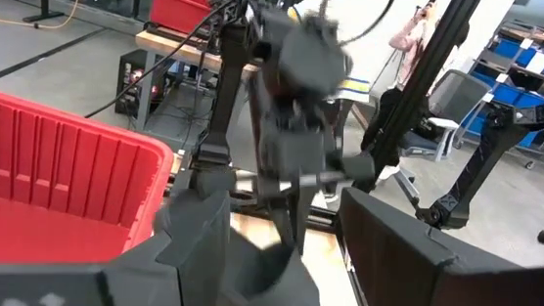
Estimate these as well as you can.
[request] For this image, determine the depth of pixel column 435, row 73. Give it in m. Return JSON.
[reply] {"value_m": 0.627}
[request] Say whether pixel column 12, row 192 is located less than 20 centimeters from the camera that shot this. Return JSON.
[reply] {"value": false}
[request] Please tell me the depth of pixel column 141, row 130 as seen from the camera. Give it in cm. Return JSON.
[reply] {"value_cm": 203.6}
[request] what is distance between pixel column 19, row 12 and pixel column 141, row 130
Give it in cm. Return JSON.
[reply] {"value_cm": 303.9}
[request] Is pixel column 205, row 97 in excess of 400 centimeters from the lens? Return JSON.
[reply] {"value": false}
